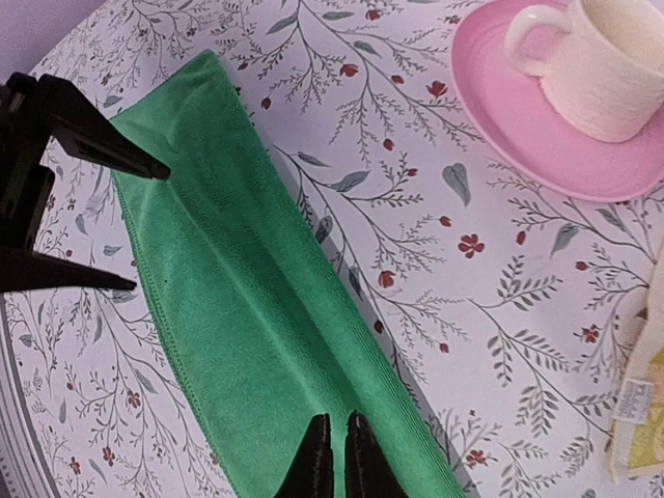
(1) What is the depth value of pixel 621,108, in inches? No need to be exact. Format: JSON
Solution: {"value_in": 7}
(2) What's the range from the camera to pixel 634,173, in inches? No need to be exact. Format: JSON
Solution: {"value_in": 7}
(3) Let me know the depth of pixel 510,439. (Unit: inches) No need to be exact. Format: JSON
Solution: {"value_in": 7}
